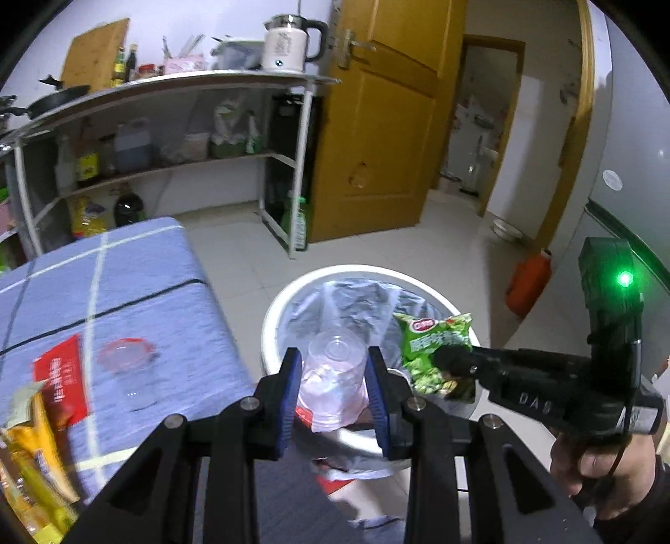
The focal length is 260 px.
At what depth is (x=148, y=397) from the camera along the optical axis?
142 mm

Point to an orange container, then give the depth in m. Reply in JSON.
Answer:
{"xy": [527, 280], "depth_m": 0.872}

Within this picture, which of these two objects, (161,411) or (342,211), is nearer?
(161,411)

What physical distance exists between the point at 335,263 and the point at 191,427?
1.031 m

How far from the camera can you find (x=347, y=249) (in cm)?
119.2

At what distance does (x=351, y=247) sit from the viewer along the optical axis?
121.5 centimetres

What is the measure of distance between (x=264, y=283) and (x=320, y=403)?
0.840 metres

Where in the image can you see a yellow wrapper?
[33,451]

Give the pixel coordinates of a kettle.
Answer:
[288, 42]

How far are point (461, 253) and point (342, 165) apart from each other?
0.882 meters

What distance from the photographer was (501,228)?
5.766ft

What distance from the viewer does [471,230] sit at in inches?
69.46

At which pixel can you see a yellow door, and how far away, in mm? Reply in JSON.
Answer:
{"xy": [377, 125], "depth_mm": 966}

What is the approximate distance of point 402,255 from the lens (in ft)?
4.035

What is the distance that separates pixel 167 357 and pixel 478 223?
236.9 centimetres

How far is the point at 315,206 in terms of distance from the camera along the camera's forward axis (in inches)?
41.77

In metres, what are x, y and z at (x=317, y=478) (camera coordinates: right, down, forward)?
(-0.009, 0.120, 0.129)

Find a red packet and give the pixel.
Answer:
(60,376)

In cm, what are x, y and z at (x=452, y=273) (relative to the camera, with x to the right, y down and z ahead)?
(60.3, -6.8, 117.9)

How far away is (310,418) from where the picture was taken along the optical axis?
0.117 metres

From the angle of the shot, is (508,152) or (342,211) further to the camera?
(508,152)

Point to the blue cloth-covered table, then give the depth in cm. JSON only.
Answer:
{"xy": [138, 285], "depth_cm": 22.7}

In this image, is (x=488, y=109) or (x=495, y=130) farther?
(x=495, y=130)
